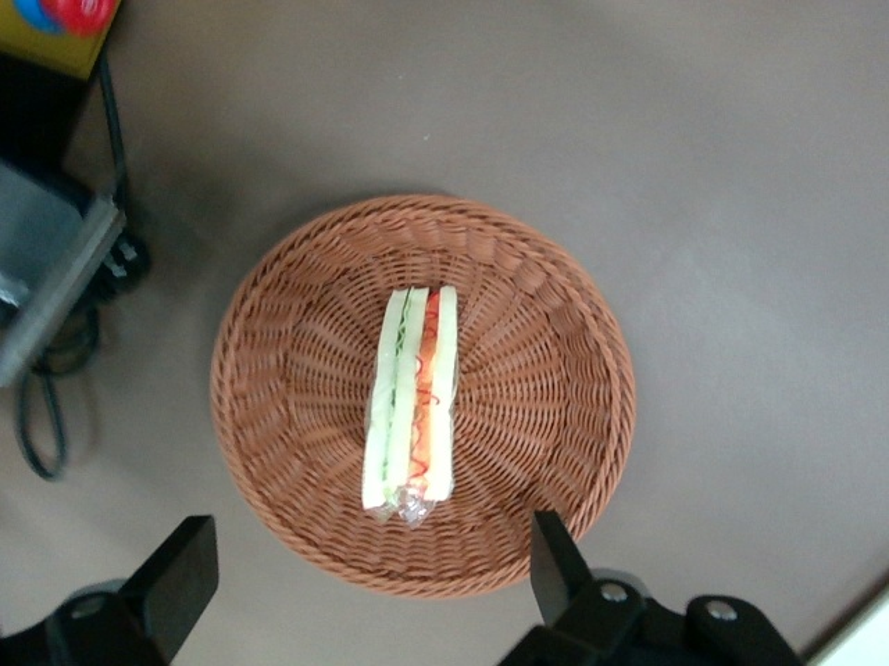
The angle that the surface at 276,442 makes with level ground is 62 deg.
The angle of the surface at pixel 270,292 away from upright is 28 deg.
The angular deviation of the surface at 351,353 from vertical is 86 deg.
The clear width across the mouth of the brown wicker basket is 0.274 m.
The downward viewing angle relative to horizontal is 77 deg.
